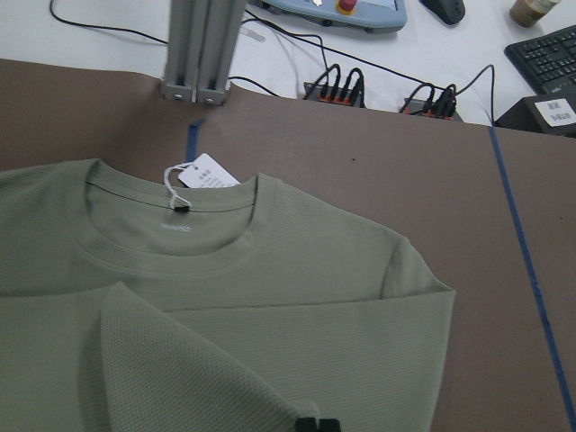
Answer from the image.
depth from camera for point (274, 202)
Estimated at 43.0cm.
Work out how far point (552, 219) is from the camera's viewpoint.
It's roughly 53.9cm from the lens.
I need to know which is nearer the camera, point (459, 396) or point (48, 346).
It looks like point (48, 346) is nearer.
Please report the distance between the lens and point (350, 22).
I'd estimate 71.4cm.
Who's closer to the camera, point (573, 372) or point (378, 404)?
Point (378, 404) is nearer the lens.
